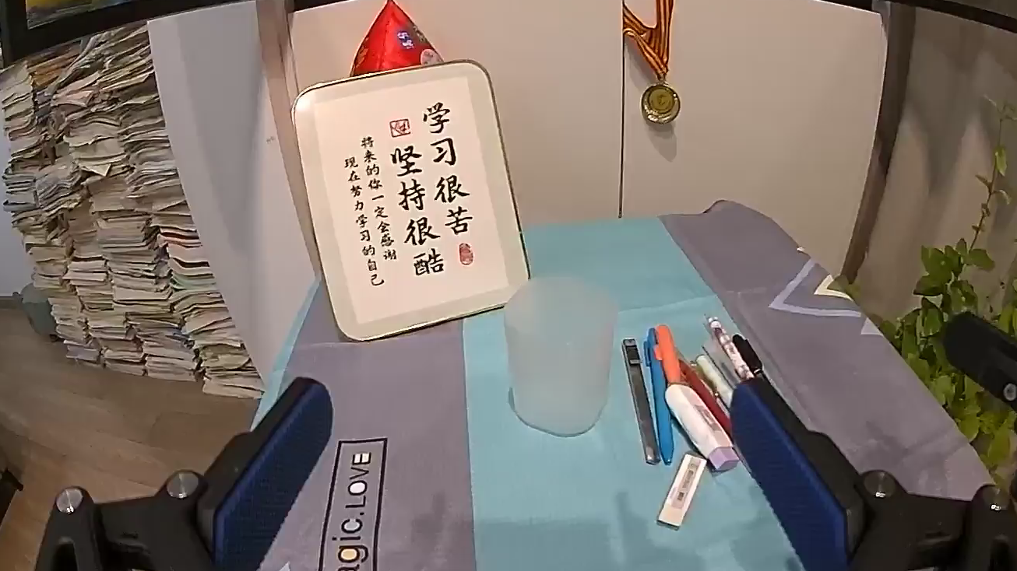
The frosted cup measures 6.9 cm across.
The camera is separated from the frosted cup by 33.1 cm.
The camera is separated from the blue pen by 39.5 cm.
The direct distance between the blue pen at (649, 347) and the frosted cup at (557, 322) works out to 10.9 cm.
